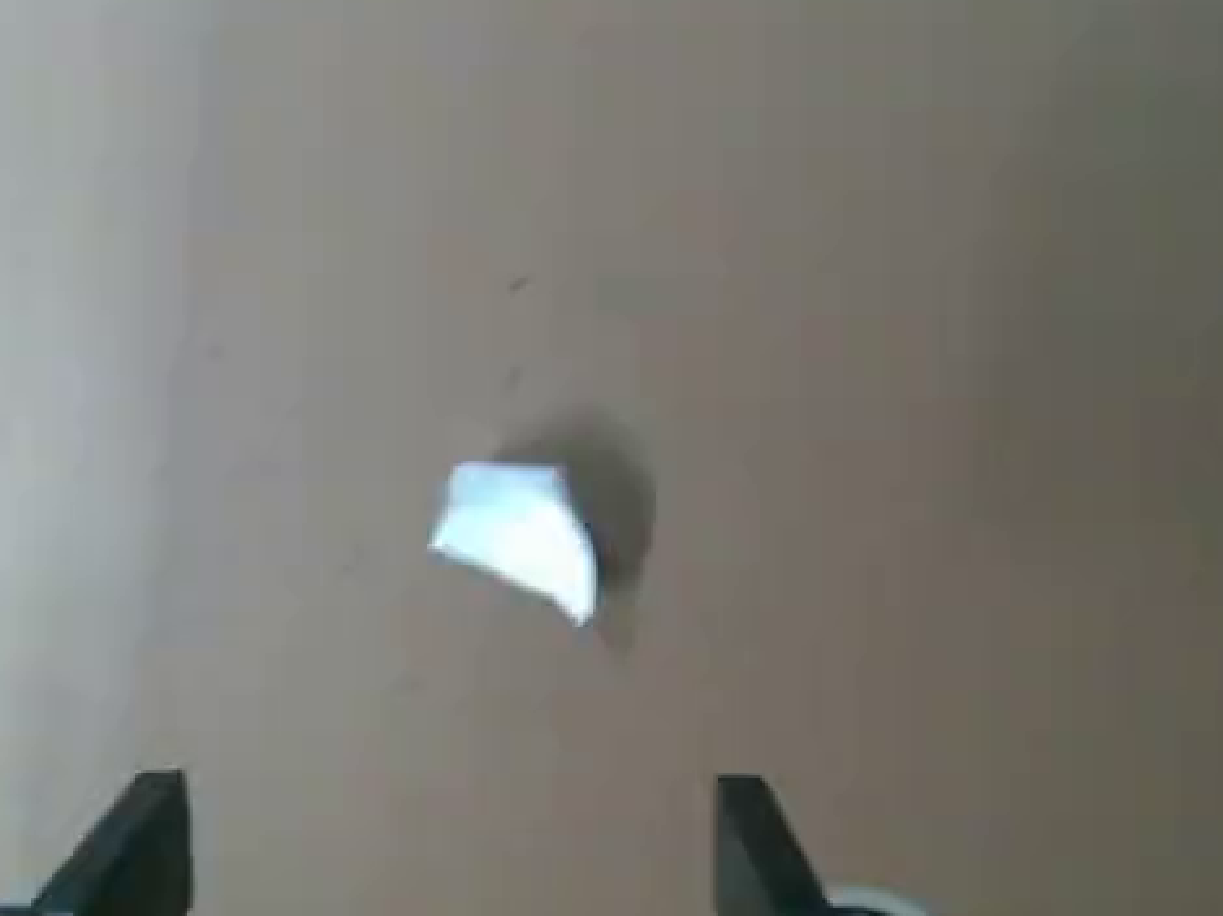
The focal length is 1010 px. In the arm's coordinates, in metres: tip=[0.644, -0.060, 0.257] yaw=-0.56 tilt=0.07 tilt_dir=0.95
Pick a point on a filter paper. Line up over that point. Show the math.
Filter paper: pixel (516, 537)
Going straight down, the gripper lands at: (492, 552)
Offset right in the picture ≈ 0.009 m
Offset up in the picture ≈ 0.007 m
Picture right, in the arm's axes = (cos(yaw), sin(yaw)) = (cos(-0.56), sin(-0.56)) = (0.847, -0.531)
Picture up, in the arm's axes = (-sin(yaw), cos(yaw)) = (0.531, 0.847)
Move = offset right × picture right + offset up × picture up = 0.009 × (0.847, -0.531) + 0.007 × (0.531, 0.847) = (0.011, 0.001) m
New position = tip + move = (0.644, -0.060) + (0.011, 0.001) = (0.655, -0.059) m
Length of the move = √(0.011² + 0.001²) = 0.011 m
Lined up to begin with (within 0.02 m)? 0.011 < 0.02, so yes
